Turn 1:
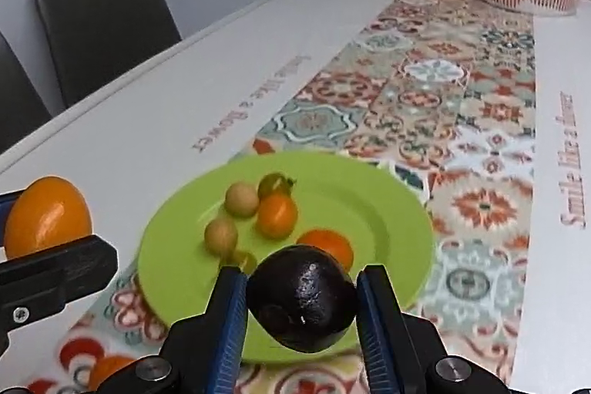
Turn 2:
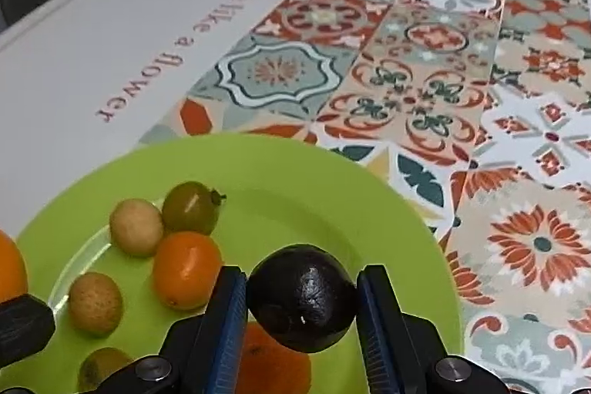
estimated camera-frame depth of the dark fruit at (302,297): 111 millimetres.
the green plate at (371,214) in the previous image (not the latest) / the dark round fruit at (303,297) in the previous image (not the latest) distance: 264 millimetres.
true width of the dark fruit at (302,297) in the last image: 25 millimetres.
